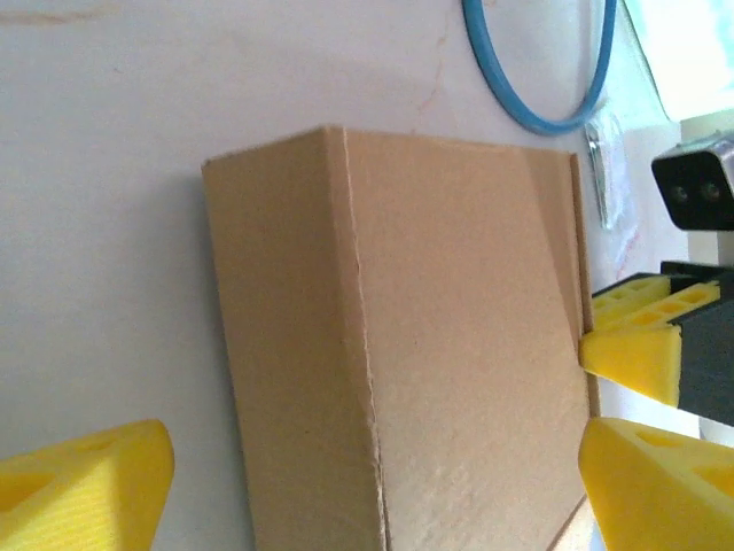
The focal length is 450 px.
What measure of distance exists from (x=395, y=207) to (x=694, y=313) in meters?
0.150

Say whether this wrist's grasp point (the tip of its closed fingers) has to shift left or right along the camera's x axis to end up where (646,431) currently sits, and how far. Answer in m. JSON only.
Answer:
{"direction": "right", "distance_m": 0.050}

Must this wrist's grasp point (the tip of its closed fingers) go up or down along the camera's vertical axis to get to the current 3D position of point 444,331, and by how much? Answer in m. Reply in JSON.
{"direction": "up", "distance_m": 0.020}

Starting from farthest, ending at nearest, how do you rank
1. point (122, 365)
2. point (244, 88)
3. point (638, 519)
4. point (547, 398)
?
point (547, 398)
point (244, 88)
point (122, 365)
point (638, 519)

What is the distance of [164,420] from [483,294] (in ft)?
0.325

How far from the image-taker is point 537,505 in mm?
162

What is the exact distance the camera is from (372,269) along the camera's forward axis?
100mm

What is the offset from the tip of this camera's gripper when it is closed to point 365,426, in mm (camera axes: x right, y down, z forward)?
(-2, -2, 5)

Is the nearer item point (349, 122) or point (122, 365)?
point (122, 365)

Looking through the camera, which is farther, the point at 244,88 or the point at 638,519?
the point at 244,88

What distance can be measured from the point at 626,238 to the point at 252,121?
0.363 m

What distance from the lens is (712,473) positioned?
2.73 inches

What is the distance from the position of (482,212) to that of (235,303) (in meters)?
0.077

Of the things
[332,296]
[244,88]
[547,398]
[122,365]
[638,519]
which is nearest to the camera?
[638,519]

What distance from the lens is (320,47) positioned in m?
0.166

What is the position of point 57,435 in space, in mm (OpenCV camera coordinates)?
(-75, 39, 108)

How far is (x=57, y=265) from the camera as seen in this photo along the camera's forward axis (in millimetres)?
108

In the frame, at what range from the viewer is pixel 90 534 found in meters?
0.069

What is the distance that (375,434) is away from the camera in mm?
100

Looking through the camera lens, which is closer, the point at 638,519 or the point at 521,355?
the point at 638,519

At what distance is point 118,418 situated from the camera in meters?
0.117

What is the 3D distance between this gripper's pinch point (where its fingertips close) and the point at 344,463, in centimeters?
1.4

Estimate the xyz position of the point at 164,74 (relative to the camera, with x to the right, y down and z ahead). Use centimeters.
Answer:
(-5.8, -5.7, 12.7)

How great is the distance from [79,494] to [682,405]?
0.208 metres

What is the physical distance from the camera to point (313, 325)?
101 millimetres

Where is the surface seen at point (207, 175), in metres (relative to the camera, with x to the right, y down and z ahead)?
(-0.041, -0.025, 0.114)

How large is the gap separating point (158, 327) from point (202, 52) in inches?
3.25
